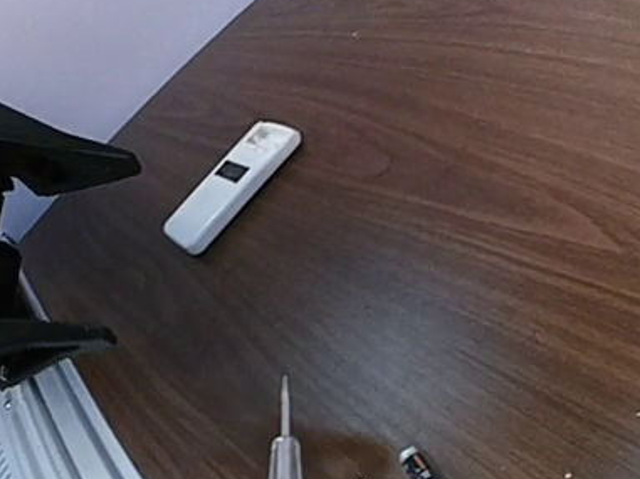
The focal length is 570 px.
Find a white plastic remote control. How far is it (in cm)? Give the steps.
Location: (254, 158)
Edges: (178, 243), (282, 127)
Size in the image = √((282 - 178)² + (243 - 127)²) = 156 px
Actual size ≈ 13.0 cm
Distance = focal length · actual size / size in the image = 570 · 13.0 / 156 = 47.5 cm
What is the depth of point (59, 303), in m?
0.53
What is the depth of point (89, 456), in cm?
38.4
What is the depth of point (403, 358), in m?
0.30
